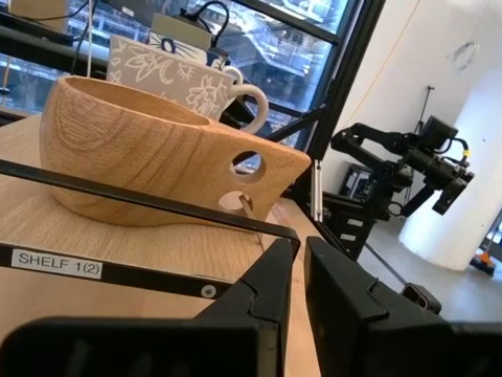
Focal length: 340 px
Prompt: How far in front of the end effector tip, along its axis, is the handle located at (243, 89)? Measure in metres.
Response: 0.219 metres

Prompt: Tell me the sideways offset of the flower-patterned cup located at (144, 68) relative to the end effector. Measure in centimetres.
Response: left 9.7 centimetres

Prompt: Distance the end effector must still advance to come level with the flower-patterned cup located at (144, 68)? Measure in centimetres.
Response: 16.0 centimetres

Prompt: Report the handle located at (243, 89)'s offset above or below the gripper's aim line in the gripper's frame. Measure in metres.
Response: up 0.038 metres

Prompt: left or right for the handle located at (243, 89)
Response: left

